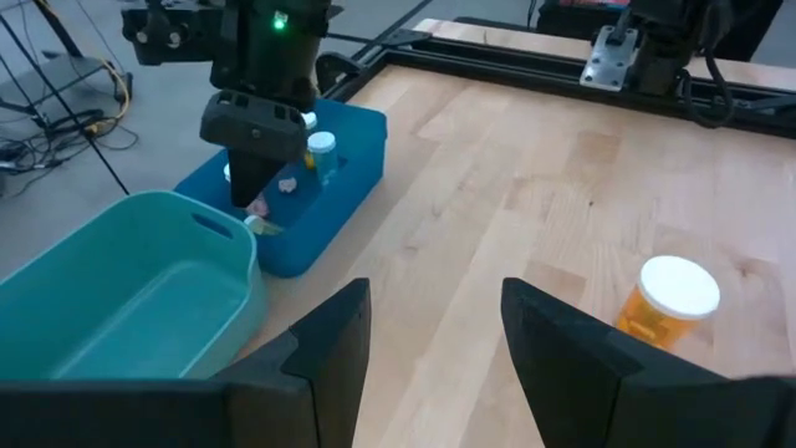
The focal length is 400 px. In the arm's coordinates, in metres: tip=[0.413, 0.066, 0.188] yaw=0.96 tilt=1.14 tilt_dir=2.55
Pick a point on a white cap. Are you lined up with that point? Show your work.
White cap: pixel (678, 286)
Spot straight below the gripper: below the image
Offset right in the image ≈ 0.160 m
Offset up in the image ≈ 0.089 m
Image right, in the arm's axes = (cos(yaw), sin(yaw)) = (cos(0.96), sin(0.96)) = (0.574, 0.819)
Image up, in the arm's axes = (-sin(yaw), cos(yaw)) = (-0.819, 0.574)
Move = offset right × image right + offset up × image up = 0.160 × (0.574, 0.819) + 0.089 × (-0.819, 0.574) = (0.019, 0.182) m
Goal = tip + move = (0.413, 0.066) + (0.019, 0.182) = (0.432, 0.248) m
Distance to move = √(0.019² + 0.182²) = 0.183 m
Lined up (within 0.02 m)? 0.183 ≥ 0.02, so no
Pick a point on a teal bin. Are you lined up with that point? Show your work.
Teal bin: pixel (133, 304)
Spot straight below the gripper: below the image
Offset right in the image ≈ -0.245 m
Offset up in the image ≈ 0.132 m
Image right, in the arm's axes = (cos(yaw), sin(yaw)) = (cos(0.96), sin(0.96)) = (0.574, 0.819)
Image up, in the arm's axes = (-sin(yaw), cos(yaw)) = (-0.819, 0.574)
Move = offset right × image right + offset up × image up = -0.245 × (0.574, 0.819) + 0.132 × (-0.819, 0.574) = (-0.249, -0.125) m
Goal = tip + move = (0.413, 0.066) + (-0.249, -0.125) = (0.164, -0.059) m
Distance to move = √((-0.249)² + (-0.125)²) = 0.279 m
Lined up (within 0.02 m)? 0.279 ≥ 0.02, so no
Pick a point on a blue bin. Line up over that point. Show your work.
Blue bin: pixel (311, 212)
Spot straight below the gripper: below the image
Offset right in the image ≈ -0.088 m
Offset up in the image ≈ 0.179 m
Image right, in the arm's axes = (cos(yaw), sin(yaw)) = (cos(0.96), sin(0.96)) = (0.574, 0.819)
Image up, in the arm's axes = (-sin(yaw), cos(yaw)) = (-0.819, 0.574)
Move = offset right × image right + offset up × image up = -0.088 × (0.574, 0.819) + 0.179 × (-0.819, 0.574) = (-0.197, 0.031) m
Goal = tip + move = (0.413, 0.066) + (-0.197, 0.031) = (0.216, 0.097) m
Distance to move = √((-0.197)² + 0.031²) = 0.199 m
Lined up before the move (within 0.02 m)? 0.199 ≥ 0.02, so no
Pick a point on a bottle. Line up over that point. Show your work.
Bottle: pixel (321, 143)
Spot straight below the gripper: below the image
Offset right in the image ≈ -0.092 m
Offset up in the image ≈ 0.267 m
Image right, in the arm's axes = (cos(yaw), sin(yaw)) = (cos(0.96), sin(0.96)) = (0.574, 0.819)
Image up, in the arm's axes = (-sin(yaw), cos(yaw)) = (-0.819, 0.574)
Move = offset right × image right + offset up × image up = -0.092 × (0.574, 0.819) + 0.267 × (-0.819, 0.574) = (-0.271, 0.078) m
Goal = tip + move = (0.413, 0.066) + (-0.271, 0.078) = (0.142, 0.144) m
Distance to move = √((-0.271)² + 0.078²) = 0.282 m
Lined up before the move (within 0.02 m)? 0.282 ≥ 0.02, so no
